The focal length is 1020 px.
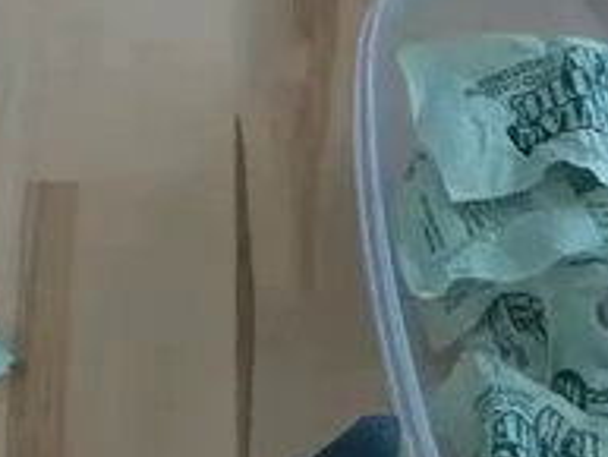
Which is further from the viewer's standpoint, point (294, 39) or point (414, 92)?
point (294, 39)

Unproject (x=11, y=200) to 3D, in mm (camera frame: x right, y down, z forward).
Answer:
(-58, -5, 221)

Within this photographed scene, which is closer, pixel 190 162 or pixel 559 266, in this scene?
pixel 559 266

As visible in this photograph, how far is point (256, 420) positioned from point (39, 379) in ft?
0.14

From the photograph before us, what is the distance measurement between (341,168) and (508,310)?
0.07 metres

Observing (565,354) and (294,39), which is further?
(294,39)

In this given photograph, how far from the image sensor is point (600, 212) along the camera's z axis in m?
0.17

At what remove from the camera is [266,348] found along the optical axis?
0.20 meters

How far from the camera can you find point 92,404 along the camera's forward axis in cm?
20.1

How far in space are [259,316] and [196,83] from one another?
0.06m

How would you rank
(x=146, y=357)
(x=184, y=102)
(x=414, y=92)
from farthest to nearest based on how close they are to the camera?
(x=184, y=102), (x=146, y=357), (x=414, y=92)

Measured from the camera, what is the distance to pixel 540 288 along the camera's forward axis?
0.17 meters

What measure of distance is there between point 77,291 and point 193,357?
0.03m

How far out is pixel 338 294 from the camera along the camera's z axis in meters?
0.21

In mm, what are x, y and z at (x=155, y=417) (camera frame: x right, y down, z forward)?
(-27, 36, 199)

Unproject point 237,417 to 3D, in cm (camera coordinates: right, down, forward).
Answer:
(-1.2, 3.6, 19.8)

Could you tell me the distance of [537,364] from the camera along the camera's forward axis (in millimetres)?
165

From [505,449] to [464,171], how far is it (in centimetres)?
4.6

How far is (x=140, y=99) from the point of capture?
0.751ft

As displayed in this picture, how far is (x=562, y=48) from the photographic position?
0.18 metres

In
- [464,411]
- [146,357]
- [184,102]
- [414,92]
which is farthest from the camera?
[184,102]

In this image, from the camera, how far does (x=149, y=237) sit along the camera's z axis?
8.47 inches

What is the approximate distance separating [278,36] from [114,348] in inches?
3.07
